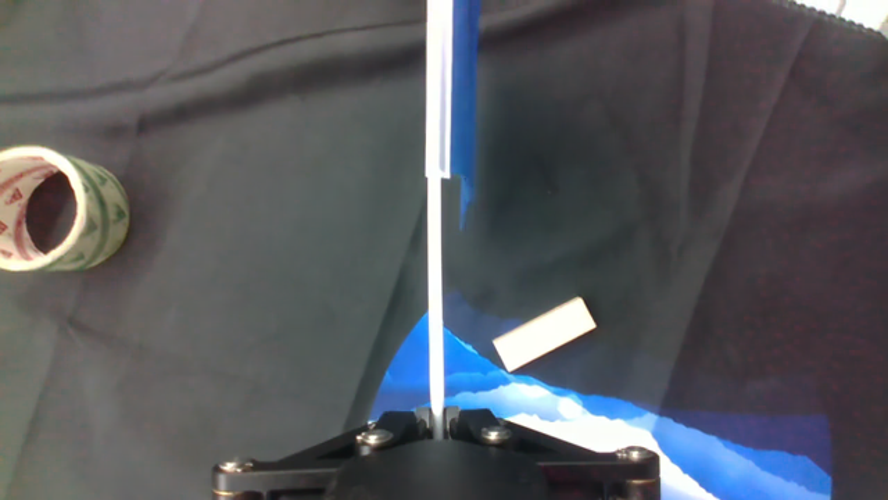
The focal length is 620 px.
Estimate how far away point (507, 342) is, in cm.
46.8
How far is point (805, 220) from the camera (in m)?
0.486
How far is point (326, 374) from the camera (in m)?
0.476
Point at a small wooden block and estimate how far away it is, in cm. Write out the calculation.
Pixel: (552, 328)
Edge pixels: (501, 356), (587, 311)
Size in pixels = √((587 - 501)² + (356 - 311)²) = 97 px
Physical size ≈ 7.3 cm
Depth = focal length · physical size / size in pixels = 620 · 7.3 / 97 = 46.7 cm
